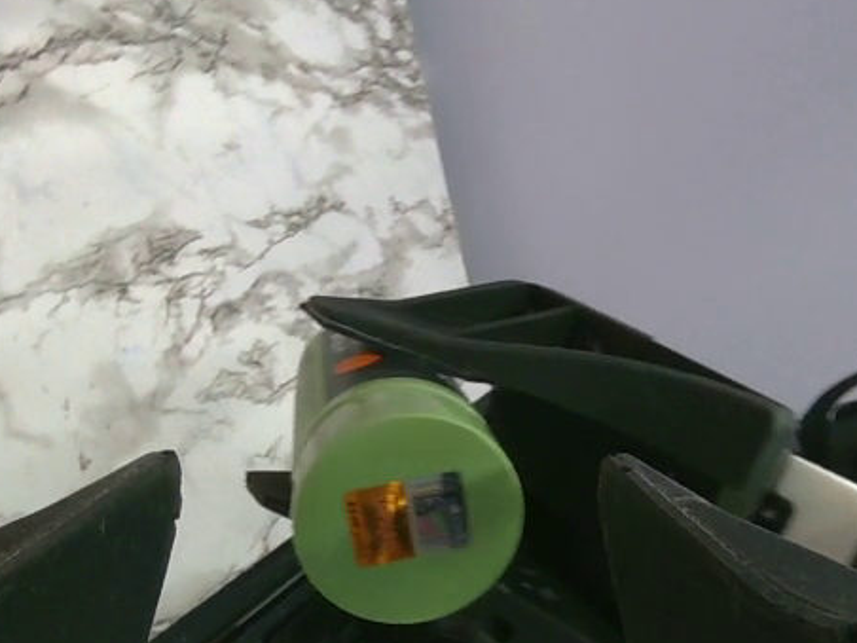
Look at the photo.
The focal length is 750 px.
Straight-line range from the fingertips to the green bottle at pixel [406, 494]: 1.0 cm.
